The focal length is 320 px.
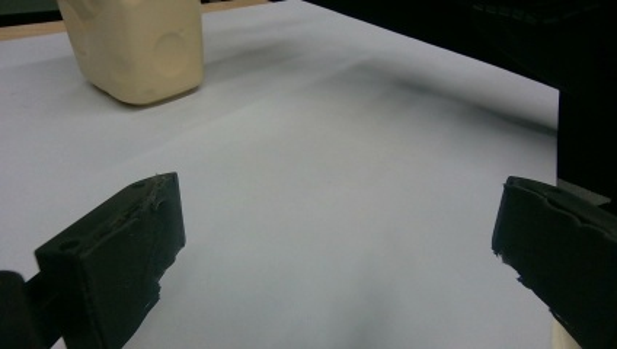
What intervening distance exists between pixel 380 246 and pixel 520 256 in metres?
0.12

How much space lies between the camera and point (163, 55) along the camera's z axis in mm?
244

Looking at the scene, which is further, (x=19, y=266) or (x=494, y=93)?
(x=494, y=93)

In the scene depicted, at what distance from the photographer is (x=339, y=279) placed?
0.17 m

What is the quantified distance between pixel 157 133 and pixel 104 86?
0.06 metres

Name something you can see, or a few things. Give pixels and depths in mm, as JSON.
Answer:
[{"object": "cup", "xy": [138, 44], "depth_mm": 225}]

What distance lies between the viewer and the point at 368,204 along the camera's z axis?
0.22 m

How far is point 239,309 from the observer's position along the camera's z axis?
149mm

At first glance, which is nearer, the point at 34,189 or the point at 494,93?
the point at 34,189

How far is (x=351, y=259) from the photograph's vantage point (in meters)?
0.18

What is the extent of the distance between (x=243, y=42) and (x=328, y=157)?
24.6 cm

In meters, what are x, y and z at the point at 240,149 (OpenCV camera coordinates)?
(-0.052, -0.020, 0.241)

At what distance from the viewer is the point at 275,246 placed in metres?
0.18

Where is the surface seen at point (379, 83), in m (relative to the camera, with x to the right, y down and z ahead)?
(0.085, -0.110, 0.380)

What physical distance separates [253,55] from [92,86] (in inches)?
6.97

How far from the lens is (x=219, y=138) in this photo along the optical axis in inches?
9.69

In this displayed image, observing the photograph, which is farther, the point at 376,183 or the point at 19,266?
the point at 376,183

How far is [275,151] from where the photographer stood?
0.24 metres
